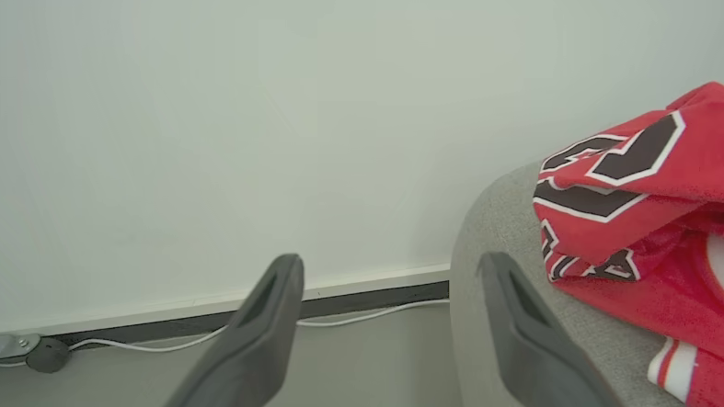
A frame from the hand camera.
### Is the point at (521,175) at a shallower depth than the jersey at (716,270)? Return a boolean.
false

